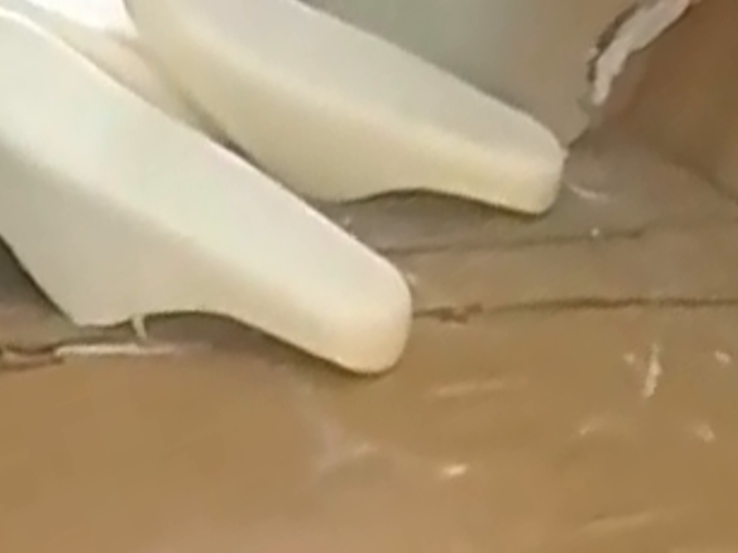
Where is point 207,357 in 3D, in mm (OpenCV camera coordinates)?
(-127, 63, 1195)

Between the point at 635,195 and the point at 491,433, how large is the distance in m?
0.505

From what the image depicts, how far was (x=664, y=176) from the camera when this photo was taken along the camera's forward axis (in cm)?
161.0

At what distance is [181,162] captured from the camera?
4.065 feet

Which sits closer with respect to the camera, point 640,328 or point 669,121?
point 640,328

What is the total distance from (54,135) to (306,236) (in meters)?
0.219

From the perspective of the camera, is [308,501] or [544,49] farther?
[544,49]

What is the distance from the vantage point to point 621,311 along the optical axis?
1.378 m

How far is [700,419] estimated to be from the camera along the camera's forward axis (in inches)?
48.57

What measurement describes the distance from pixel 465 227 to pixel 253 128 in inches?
8.91

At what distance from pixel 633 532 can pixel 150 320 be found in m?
0.416

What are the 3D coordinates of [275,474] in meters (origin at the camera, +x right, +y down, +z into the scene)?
(-0.066, 0.138, 1.060)

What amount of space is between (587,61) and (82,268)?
642 mm

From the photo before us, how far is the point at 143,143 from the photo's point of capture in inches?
48.70

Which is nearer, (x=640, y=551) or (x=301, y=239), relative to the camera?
(x=640, y=551)

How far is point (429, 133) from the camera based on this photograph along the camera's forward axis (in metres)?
1.494

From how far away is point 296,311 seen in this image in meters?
1.242

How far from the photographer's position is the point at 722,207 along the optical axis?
156.8cm

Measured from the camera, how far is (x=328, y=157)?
1496mm

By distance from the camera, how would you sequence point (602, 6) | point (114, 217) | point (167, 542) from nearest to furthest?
point (167, 542)
point (114, 217)
point (602, 6)

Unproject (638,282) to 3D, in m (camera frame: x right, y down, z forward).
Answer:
(0.250, 0.006, 1.430)

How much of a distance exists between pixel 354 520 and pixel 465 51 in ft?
2.549

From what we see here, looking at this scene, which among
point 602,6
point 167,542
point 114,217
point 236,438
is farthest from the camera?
point 602,6
